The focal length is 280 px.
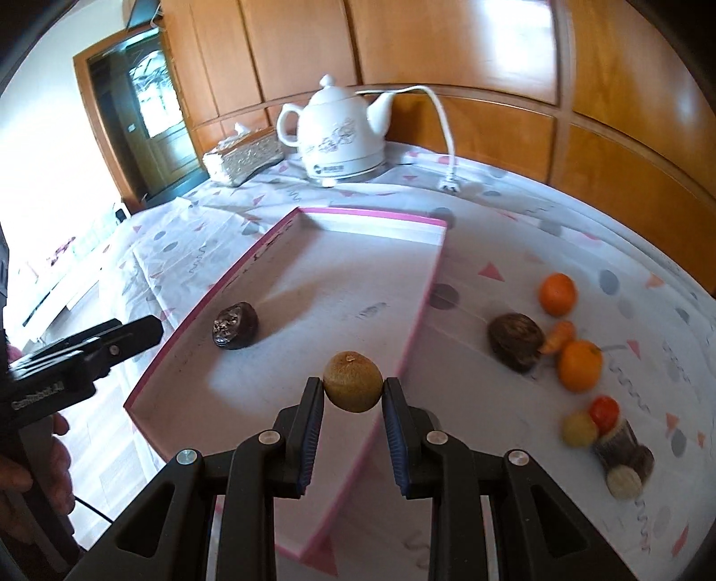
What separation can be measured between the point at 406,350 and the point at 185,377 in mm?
190

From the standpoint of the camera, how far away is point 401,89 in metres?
0.372

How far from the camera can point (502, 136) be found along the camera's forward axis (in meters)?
0.320

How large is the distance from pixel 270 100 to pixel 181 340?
0.743 metres

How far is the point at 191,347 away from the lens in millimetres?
225

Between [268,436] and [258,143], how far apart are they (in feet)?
2.152

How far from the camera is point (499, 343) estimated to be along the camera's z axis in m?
0.177

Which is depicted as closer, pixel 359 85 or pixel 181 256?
pixel 181 256

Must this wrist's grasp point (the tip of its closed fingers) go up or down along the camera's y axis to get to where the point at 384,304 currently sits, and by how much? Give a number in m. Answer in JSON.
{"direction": "up", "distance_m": 0.043}

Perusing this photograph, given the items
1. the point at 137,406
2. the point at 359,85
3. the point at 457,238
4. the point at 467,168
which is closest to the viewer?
the point at 137,406

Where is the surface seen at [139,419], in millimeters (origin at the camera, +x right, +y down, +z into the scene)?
(-176, 90, 165)

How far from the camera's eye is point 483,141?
1.147ft

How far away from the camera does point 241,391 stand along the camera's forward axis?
0.640 ft

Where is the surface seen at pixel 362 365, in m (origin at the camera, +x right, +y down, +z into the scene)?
(0.005, 0.022, 0.115)

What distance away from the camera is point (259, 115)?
2.173 ft

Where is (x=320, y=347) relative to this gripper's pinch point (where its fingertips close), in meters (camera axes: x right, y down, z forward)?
(-0.025, -0.009, 0.083)

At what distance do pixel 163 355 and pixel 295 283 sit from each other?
0.145 m

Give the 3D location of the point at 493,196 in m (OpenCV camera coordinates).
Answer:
(0.212, -0.173, 0.344)

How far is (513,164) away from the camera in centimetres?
33.9

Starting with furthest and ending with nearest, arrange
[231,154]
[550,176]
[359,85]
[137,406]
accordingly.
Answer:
[231,154], [359,85], [550,176], [137,406]

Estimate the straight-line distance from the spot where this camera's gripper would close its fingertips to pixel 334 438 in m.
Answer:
0.057

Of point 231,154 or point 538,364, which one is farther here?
point 231,154

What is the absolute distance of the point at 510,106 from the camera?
0.273 metres

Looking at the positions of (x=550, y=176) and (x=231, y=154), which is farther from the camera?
(x=231, y=154)

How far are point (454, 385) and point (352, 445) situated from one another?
0.081 metres

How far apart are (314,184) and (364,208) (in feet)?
0.564

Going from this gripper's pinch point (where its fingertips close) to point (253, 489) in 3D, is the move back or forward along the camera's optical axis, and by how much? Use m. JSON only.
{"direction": "back", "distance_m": 0.076}
